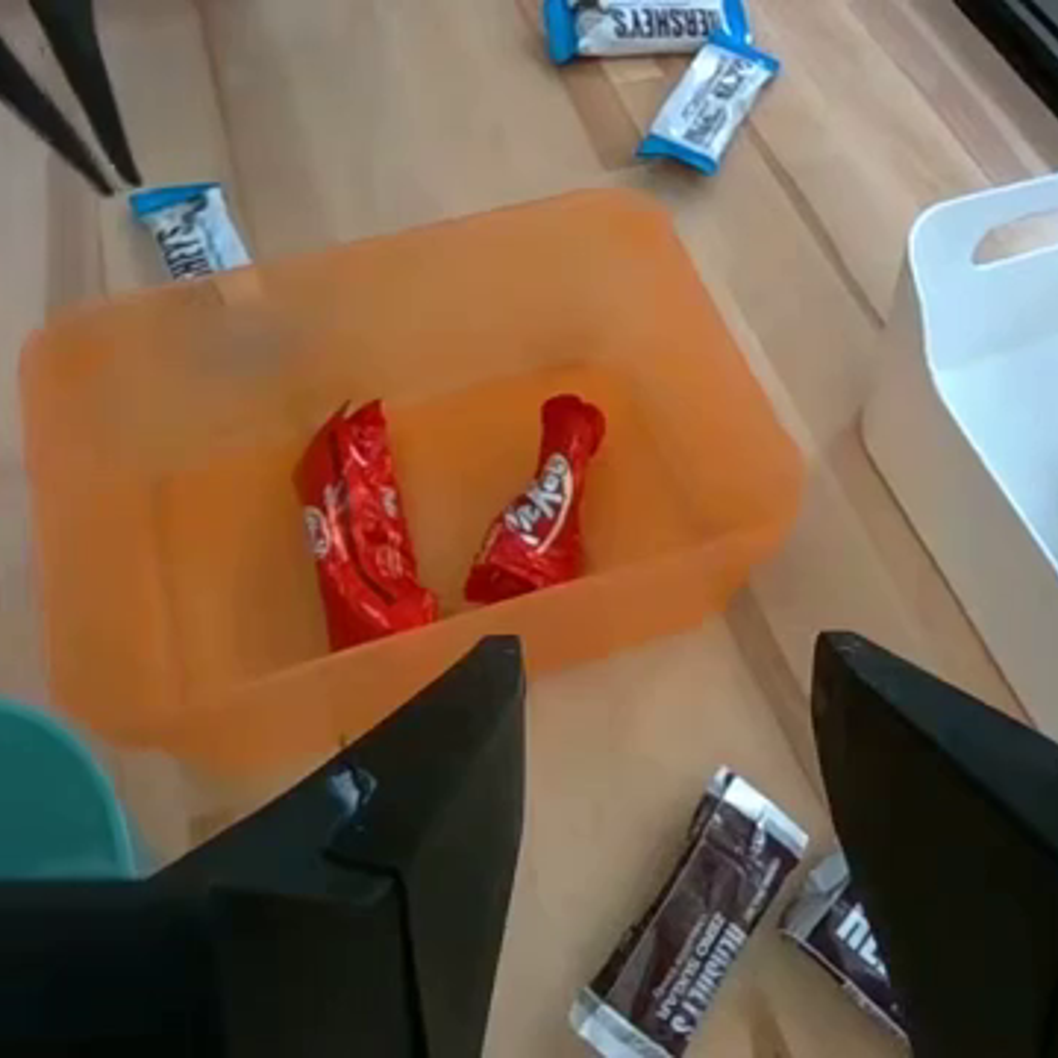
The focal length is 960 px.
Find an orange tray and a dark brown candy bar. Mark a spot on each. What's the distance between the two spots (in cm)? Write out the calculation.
Orange tray: at (468, 318), depth ≈ 30.8 cm
Dark brown candy bar: at (639, 1012), depth ≈ 22.7 cm
Difference across the image ≈ 19.0 cm
Depth difference = 30.8 - 22.7 = 8.1 cm
Straight-line distance = sqrt(difference across the image^2 + depth difference^2) = sqrt(19.0^2 + 8.1^2) = 20.7 cm
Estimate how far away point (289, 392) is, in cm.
30.4
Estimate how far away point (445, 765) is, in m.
0.072
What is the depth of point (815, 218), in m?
0.383
